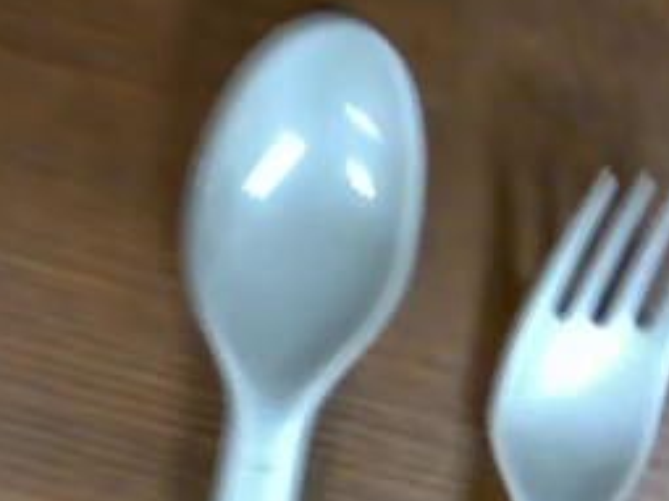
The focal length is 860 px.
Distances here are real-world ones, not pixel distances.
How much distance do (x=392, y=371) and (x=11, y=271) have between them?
0.065m

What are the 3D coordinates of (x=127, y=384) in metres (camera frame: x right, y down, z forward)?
(-0.035, 0.023, 0.139)

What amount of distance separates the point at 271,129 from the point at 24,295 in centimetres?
5.0

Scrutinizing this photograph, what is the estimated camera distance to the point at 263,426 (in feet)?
0.439

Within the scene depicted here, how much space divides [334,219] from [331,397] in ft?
0.107

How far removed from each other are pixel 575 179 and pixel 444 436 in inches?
1.80

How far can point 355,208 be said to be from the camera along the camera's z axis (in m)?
0.129

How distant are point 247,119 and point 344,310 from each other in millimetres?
33

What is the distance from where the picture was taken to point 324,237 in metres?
0.129

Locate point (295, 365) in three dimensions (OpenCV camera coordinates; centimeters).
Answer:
(-0.6, 1.8, 13.2)

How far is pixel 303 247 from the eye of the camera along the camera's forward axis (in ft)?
0.422

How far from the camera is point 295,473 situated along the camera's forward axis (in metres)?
0.139

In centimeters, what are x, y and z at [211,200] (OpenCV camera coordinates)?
(-1.8, -0.7, 12.4)

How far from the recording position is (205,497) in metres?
0.145

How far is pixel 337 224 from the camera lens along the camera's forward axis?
12.9 cm

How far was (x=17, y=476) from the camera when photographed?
140 mm

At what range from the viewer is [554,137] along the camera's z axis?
0.454 feet

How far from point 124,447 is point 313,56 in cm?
7.2
